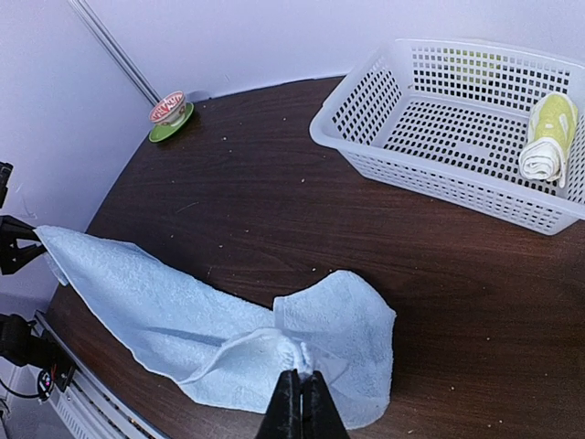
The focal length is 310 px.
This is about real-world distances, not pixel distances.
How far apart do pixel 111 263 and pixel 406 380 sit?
383 mm

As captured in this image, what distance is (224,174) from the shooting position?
1.828ft

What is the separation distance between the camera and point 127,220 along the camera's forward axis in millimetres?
613

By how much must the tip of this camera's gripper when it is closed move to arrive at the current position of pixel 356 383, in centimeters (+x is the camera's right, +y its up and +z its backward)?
(5.3, -9.8, -16.1)

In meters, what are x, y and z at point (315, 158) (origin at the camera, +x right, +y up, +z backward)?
(0.030, 0.093, -0.486)

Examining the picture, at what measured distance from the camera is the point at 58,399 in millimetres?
405

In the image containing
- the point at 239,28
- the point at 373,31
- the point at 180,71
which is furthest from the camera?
the point at 180,71

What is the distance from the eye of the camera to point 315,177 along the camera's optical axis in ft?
1.516

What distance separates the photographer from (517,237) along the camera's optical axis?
292 millimetres

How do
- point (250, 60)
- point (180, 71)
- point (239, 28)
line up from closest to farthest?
point (239, 28), point (250, 60), point (180, 71)

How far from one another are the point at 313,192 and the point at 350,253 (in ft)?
0.389

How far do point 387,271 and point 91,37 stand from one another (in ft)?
3.202

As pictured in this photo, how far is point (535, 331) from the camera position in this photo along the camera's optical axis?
23.2 centimetres

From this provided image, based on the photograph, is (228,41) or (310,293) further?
(228,41)

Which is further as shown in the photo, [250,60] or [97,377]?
[250,60]

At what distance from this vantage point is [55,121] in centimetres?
61.8

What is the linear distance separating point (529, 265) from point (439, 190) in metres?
0.136

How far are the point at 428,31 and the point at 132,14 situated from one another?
28.42 inches

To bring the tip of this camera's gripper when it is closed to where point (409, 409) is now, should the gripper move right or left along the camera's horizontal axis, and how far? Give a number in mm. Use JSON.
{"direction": "right", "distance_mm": 106}

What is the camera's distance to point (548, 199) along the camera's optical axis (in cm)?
20.0

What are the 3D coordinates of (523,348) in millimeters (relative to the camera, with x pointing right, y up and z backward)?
(222, -129, -229)

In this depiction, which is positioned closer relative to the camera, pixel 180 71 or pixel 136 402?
pixel 136 402

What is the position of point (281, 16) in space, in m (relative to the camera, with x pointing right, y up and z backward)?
(-0.031, 0.417, -0.548)

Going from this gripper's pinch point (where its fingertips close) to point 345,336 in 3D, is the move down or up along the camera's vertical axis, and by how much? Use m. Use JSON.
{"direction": "down", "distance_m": 0.067}

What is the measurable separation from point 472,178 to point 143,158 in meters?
0.776

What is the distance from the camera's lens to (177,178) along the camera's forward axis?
618mm

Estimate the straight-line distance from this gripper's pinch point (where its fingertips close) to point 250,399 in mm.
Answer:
263
